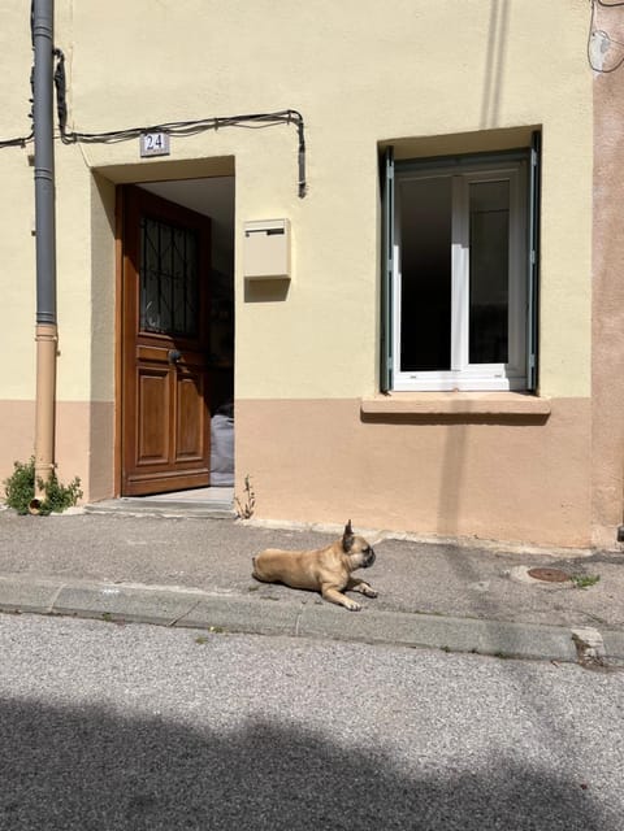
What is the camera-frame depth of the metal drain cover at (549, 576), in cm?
463.7
